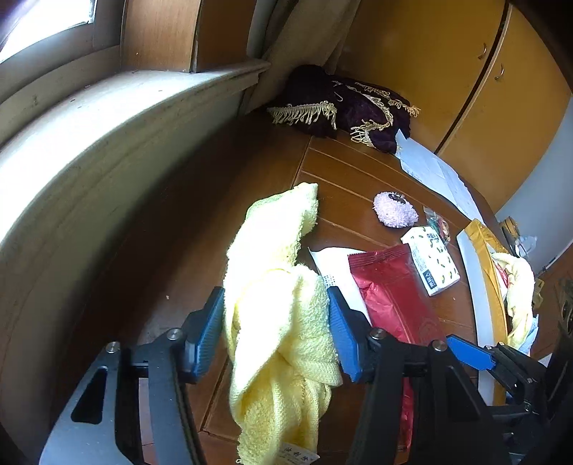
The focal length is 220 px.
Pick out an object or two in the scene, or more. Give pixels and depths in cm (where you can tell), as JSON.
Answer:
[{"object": "yellow towel", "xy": [275, 293], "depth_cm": 10.1}, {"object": "window sill", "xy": [88, 146]}, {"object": "wooden table", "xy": [343, 179], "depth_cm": 26.0}, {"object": "pouch", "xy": [390, 293], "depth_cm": 13.9}]

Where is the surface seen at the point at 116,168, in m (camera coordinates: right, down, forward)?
(-0.090, -0.037, 0.097)

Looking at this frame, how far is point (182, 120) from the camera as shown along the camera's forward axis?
0.14m

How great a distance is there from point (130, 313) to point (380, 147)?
1.392 ft

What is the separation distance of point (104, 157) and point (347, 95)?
1.336 feet

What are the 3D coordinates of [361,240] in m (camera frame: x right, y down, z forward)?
(0.083, 0.006, 0.203)

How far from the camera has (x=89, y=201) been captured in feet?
0.28

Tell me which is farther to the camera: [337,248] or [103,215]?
[337,248]

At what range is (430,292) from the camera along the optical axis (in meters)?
0.17

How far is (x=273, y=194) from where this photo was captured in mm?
210

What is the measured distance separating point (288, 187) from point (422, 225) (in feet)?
0.63

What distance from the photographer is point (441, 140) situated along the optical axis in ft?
1.63

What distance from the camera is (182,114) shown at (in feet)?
0.44

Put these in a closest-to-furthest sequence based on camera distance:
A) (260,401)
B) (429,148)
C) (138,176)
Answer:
(260,401), (138,176), (429,148)

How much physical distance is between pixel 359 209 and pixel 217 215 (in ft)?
0.50

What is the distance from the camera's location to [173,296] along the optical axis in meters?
0.13

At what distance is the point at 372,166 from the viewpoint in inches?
12.09

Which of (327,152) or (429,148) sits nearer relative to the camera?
(327,152)
